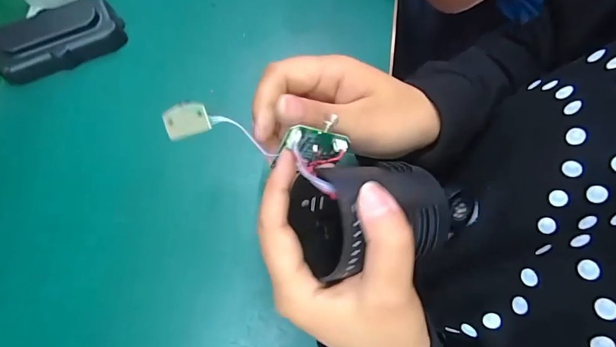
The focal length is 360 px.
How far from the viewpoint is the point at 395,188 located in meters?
0.186

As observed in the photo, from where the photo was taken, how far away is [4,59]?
292mm

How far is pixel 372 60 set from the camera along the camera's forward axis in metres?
0.434

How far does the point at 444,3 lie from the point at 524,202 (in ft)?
0.766

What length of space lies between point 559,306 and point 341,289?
0.334ft

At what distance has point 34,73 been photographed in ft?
0.998

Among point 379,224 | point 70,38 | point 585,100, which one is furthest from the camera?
point 70,38

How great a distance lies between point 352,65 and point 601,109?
126 millimetres

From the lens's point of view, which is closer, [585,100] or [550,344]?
[550,344]

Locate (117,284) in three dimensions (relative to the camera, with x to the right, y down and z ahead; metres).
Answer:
(-0.223, 0.129, 0.414)

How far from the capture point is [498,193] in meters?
0.225

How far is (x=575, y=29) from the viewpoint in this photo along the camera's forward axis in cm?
26.8

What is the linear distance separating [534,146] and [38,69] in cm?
38.0

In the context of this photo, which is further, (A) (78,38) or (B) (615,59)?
(A) (78,38)

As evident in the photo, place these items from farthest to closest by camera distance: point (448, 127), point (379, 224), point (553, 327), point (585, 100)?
point (448, 127) > point (585, 100) > point (553, 327) > point (379, 224)

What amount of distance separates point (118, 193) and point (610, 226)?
0.458 meters

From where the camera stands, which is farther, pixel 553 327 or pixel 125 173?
pixel 125 173

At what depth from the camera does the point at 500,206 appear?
0.223 metres

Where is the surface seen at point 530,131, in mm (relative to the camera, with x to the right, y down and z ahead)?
(128, -24, 215)

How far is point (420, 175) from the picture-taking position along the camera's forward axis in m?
0.197

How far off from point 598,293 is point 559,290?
0.016m

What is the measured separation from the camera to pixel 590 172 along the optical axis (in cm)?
18.8

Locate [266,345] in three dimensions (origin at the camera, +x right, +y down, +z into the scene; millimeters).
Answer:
(-32, 132, 277)
